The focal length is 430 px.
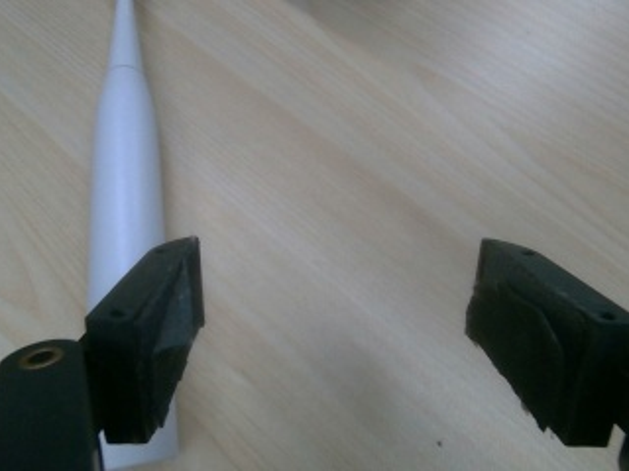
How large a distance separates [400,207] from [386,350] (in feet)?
0.194

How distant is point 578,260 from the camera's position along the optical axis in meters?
0.176

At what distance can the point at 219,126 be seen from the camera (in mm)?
188

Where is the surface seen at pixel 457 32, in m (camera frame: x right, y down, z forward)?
(0.073, -0.105, 0.221)

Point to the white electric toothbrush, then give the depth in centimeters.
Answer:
[122, 210], 15.3 centimeters

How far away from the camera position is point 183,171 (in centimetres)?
17.8

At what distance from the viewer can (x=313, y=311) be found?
0.159m

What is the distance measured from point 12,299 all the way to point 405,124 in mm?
175

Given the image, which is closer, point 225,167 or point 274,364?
point 274,364

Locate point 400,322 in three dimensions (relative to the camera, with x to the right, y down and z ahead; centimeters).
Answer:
(3.2, 3.2, 16.0)

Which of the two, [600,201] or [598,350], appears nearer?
[598,350]

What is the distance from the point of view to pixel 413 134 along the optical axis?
19.4 centimetres

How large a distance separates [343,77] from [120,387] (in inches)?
6.90

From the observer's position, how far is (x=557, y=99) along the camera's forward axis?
20.8cm

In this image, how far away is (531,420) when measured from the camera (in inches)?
5.90

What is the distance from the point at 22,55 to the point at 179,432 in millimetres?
187

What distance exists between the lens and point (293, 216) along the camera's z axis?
0.173 metres

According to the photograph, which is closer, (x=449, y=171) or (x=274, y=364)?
(x=274, y=364)
